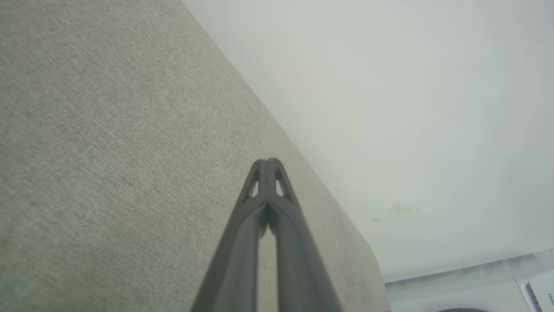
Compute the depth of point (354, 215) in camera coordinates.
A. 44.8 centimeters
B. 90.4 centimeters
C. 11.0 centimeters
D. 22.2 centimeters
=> B
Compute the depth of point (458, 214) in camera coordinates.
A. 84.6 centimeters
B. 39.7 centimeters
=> A
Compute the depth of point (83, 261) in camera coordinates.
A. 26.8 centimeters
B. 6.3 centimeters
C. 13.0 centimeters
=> C
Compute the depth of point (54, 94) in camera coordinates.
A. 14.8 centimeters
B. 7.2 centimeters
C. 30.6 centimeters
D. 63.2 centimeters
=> A
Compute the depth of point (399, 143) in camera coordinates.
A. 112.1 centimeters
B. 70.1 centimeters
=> B
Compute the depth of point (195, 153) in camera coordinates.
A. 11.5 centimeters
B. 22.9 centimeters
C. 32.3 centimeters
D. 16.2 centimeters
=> B
